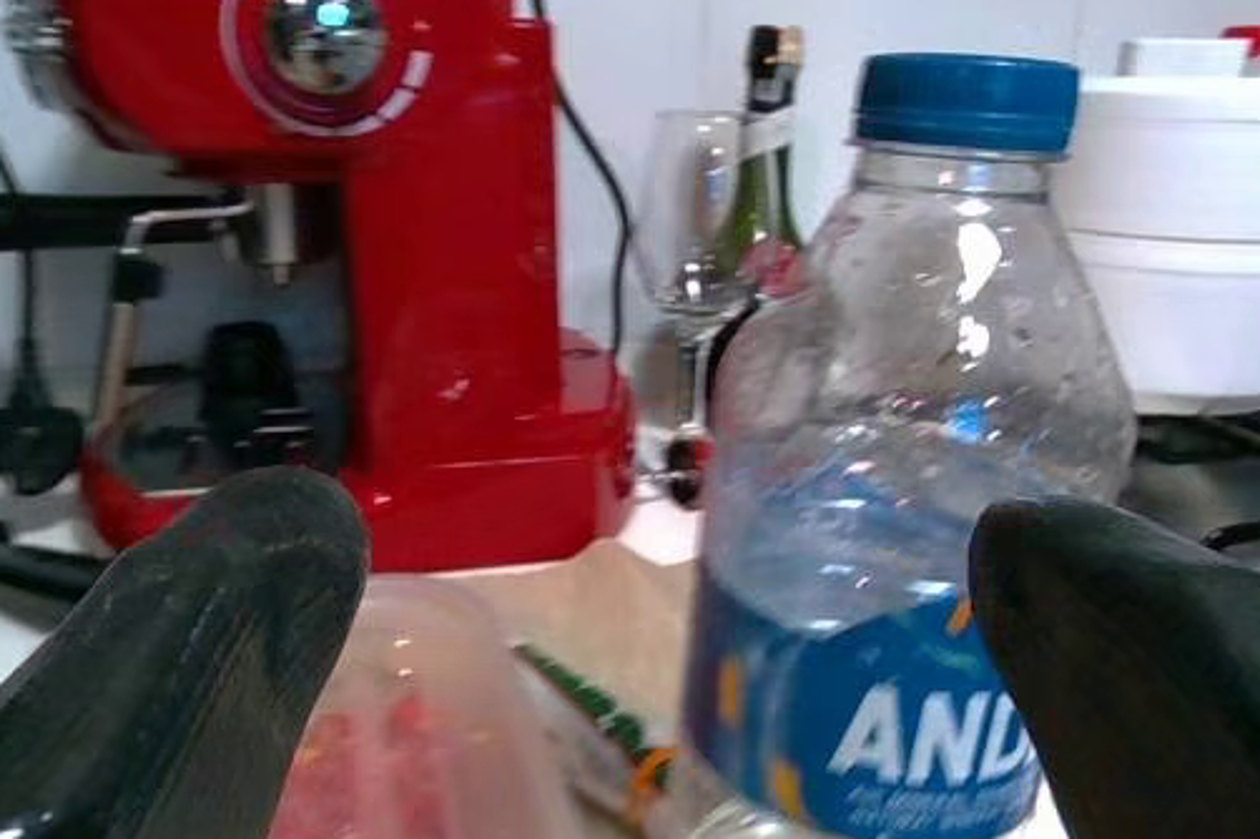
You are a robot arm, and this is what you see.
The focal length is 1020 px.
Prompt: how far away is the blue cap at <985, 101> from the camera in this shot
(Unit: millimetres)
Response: The camera is separated from the blue cap at <985, 101> by 137 mm.

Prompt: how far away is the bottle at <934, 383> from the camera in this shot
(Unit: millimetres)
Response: The camera is separated from the bottle at <934, 383> by 144 mm.

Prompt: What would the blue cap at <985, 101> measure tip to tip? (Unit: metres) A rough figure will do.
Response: From one end to the other, the blue cap at <985, 101> is roughly 0.03 m.

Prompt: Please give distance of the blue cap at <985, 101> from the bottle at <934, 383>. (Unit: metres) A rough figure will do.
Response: From the blue cap at <985, 101> to the bottle at <934, 383> it is 0.04 m.

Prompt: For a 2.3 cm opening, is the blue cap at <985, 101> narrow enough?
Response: yes

